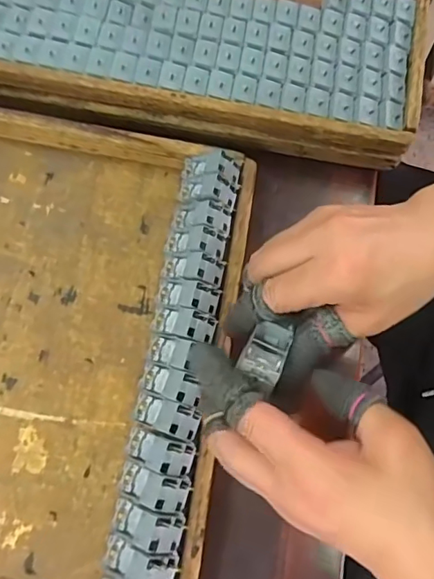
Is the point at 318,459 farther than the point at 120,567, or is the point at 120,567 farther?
the point at 120,567

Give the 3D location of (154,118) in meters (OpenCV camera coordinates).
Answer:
(-0.063, -0.175, 0.490)

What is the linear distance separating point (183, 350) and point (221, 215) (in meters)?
0.12

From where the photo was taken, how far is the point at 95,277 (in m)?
0.47

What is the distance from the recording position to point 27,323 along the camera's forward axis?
1.500 feet

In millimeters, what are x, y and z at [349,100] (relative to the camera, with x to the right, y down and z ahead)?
(127, -181, 440)

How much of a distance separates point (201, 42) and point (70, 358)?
1.038ft

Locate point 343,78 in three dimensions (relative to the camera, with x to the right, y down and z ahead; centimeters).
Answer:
(12.3, -20.5, 44.4)

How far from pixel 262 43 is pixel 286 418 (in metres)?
0.36

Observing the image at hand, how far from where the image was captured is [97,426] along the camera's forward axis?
1.461 feet

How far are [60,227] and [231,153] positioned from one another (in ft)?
0.57

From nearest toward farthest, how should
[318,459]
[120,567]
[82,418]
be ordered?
[318,459] < [120,567] < [82,418]

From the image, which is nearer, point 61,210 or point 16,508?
point 16,508

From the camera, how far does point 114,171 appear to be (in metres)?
0.49

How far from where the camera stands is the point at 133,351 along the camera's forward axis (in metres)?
0.46

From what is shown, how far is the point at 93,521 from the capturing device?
435 millimetres

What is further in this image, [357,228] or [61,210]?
[61,210]

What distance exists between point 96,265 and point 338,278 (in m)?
0.27

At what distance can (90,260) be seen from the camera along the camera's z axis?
468 mm

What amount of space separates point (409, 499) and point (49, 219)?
0.38 metres

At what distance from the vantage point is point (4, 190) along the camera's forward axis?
1.561 ft

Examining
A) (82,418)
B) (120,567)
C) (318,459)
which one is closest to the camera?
(318,459)

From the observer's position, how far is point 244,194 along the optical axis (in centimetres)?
45.6
